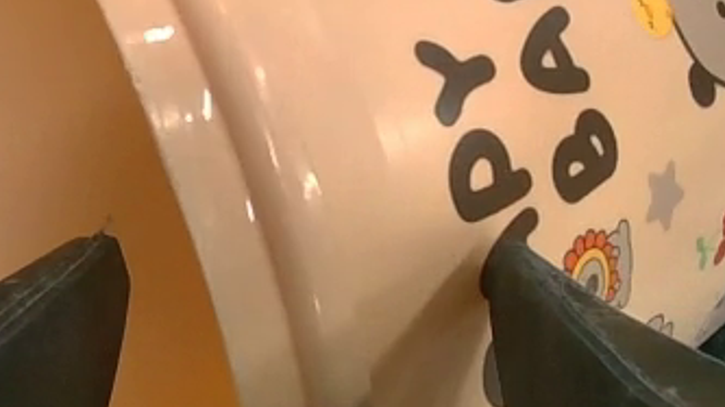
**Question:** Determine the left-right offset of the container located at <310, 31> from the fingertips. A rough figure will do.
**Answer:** Right 2 millimeters

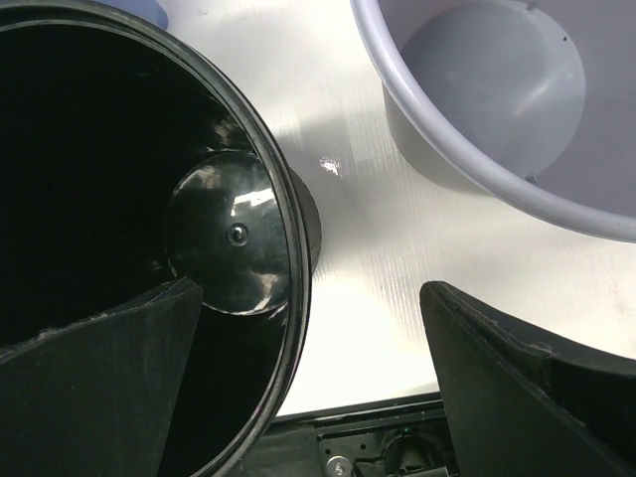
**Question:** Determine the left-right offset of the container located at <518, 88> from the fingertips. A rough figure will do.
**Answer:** Right 205 millimeters

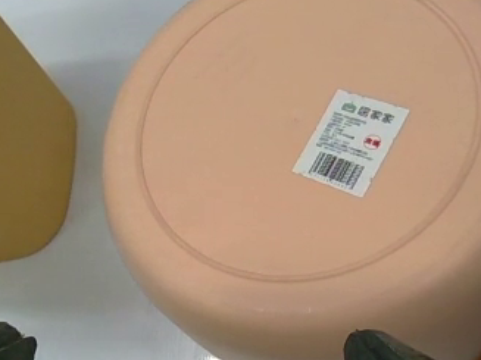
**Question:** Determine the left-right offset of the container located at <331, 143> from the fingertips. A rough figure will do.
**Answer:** Right 60 millimeters

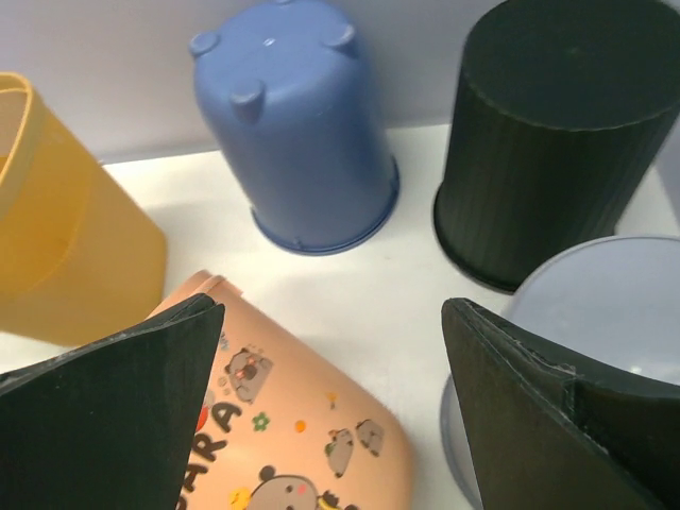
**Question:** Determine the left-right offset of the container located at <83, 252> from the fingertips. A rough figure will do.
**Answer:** Left 294 millimeters

